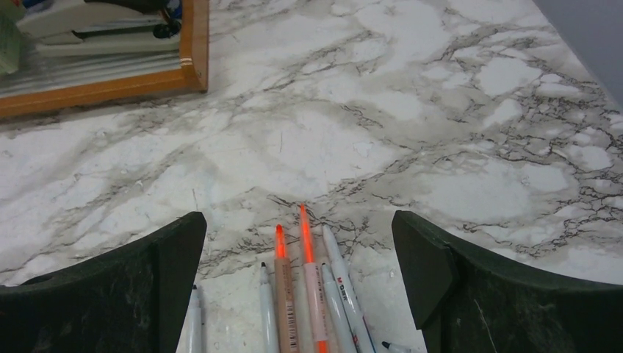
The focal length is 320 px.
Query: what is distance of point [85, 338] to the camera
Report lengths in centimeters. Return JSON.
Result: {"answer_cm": 7.0}
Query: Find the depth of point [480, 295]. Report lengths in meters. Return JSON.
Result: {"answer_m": 0.075}
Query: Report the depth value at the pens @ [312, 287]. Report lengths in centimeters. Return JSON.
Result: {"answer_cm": 20.9}
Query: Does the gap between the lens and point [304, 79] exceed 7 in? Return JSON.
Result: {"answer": true}
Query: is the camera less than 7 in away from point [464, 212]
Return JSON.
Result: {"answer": false}
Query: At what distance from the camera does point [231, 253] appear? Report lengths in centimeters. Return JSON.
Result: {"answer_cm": 23.1}
